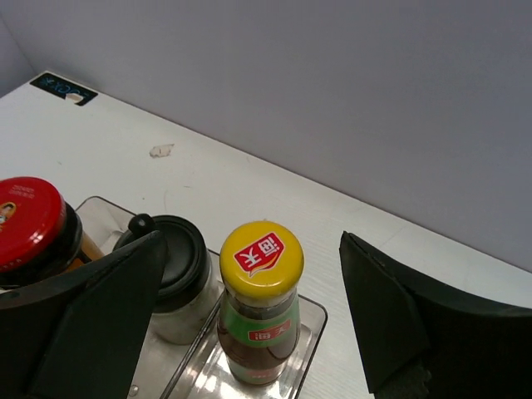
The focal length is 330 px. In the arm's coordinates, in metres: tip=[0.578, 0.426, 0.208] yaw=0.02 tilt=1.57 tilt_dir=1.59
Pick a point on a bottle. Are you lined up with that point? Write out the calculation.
Bottle: pixel (261, 255)
Going straight down, the gripper lands at: (252, 240)
Gap right in the image: about 0.004 m
Gap up in the image: about -0.019 m
Image right, in the arm's axes = (cos(yaw), sin(yaw)) = (cos(0.02), sin(0.02)) = (1.000, 0.020)
Image up, in the arm's axes = (-sin(yaw), cos(yaw)) = (-0.020, 1.000)
Move = gap right * image right + gap up * image up = 0.004 * (1.000, 0.020) + (-0.019) * (-0.020, 1.000) = (0.004, -0.019) m
Target = tip + move = (0.578, 0.426) + (0.004, -0.019) = (0.582, 0.407) m
Distance to move = sqrt(0.004^2 + (-0.019)^2) = 0.019 m
Lined up (within 0.02 m)? 0.019 < 0.02, so yes
